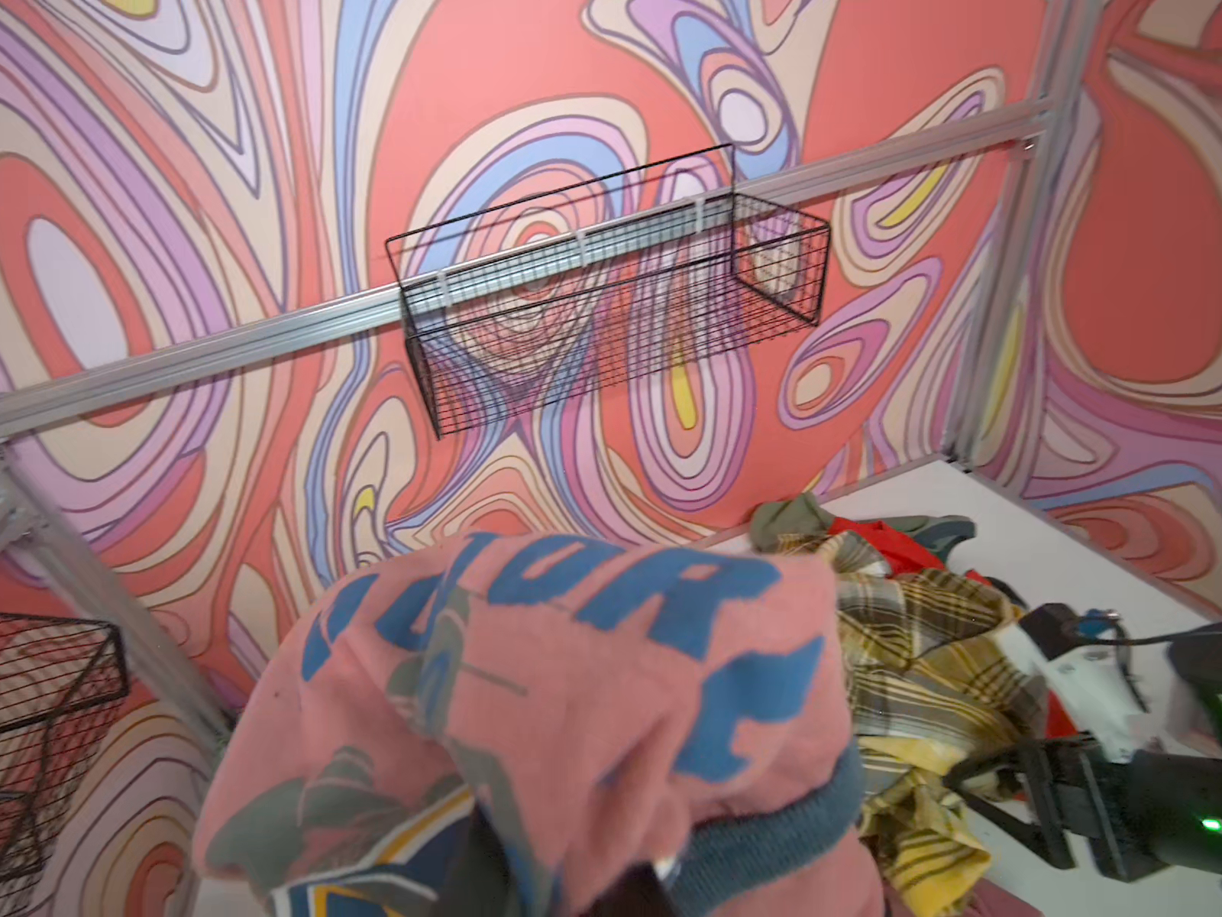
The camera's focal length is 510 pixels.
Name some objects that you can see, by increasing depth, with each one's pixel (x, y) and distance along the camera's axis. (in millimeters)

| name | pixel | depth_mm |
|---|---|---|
| yellow plaid shirt | [930, 688] | 426 |
| black wire basket | [525, 304] | 585 |
| red cloth | [904, 555] | 614 |
| olive green cloth | [802, 515] | 742 |

